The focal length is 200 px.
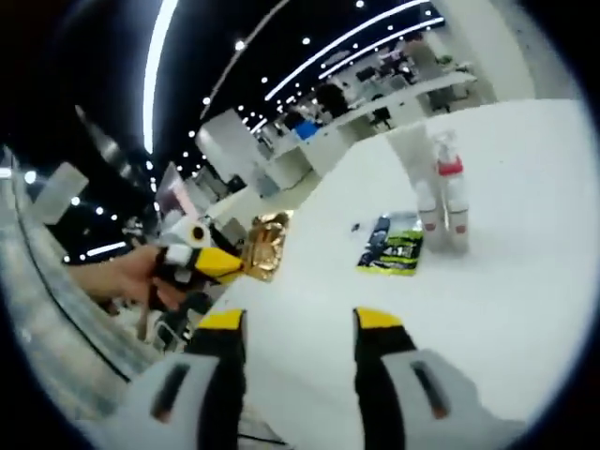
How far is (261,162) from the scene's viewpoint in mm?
3845

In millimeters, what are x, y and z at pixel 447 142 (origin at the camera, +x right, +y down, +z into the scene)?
(186, -102, 182)

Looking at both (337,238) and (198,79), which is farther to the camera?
(198,79)

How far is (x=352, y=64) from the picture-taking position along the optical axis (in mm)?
4098

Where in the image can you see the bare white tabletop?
(487, 319)

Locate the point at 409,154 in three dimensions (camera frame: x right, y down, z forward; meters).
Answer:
(0.148, -0.094, 0.226)

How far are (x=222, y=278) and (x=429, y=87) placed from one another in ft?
8.388

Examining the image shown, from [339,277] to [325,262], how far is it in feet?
0.208

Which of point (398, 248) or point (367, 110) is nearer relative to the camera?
point (398, 248)

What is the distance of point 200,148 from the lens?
4.451 m

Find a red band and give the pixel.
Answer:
(449, 168)

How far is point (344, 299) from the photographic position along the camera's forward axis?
12.29 inches

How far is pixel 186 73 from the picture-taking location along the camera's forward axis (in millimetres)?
1988

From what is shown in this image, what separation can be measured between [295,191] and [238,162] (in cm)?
179.0

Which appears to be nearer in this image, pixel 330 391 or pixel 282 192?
pixel 330 391

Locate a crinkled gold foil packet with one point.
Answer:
(265,244)

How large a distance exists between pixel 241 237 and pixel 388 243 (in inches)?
79.17

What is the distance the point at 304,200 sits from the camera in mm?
2926

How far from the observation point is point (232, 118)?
4.222m

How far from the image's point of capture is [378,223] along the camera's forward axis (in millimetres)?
410
